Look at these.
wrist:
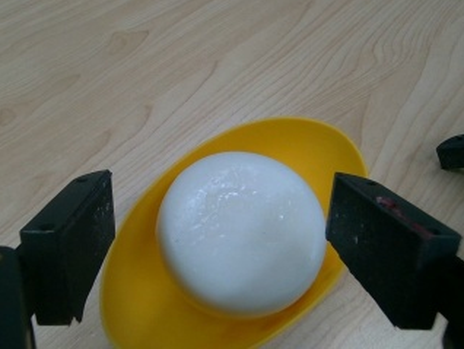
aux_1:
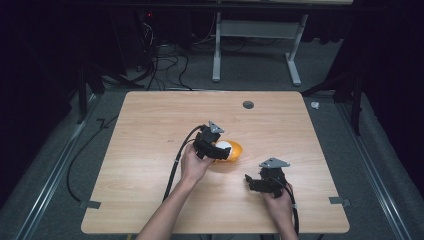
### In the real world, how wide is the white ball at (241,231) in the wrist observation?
Around 6.0cm

